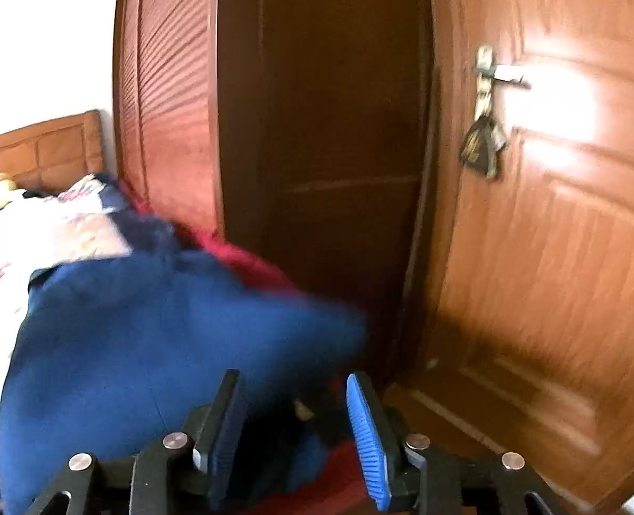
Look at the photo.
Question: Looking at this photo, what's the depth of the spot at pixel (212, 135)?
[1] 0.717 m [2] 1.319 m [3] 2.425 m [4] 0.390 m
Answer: [4]

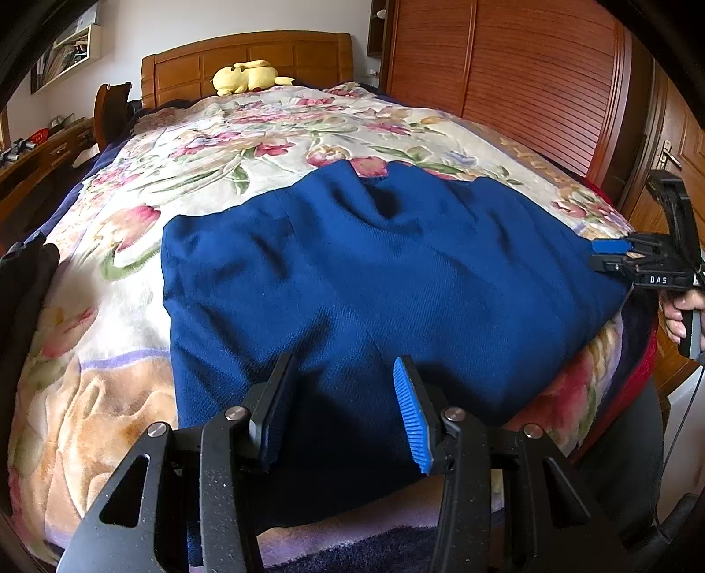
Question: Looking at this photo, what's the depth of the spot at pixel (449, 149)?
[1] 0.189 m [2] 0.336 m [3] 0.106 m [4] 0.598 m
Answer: [4]

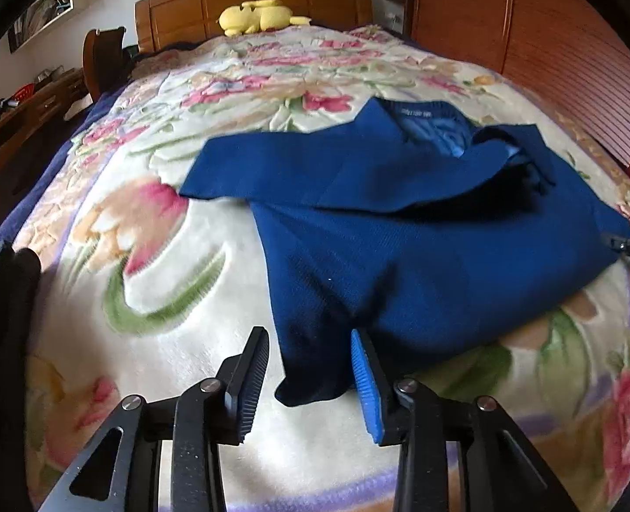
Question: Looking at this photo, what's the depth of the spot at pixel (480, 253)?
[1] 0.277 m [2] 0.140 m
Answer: [2]

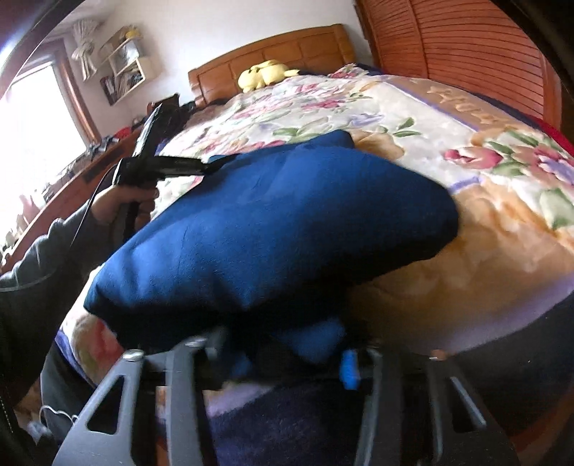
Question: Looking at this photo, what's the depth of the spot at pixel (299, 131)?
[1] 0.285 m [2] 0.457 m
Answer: [2]

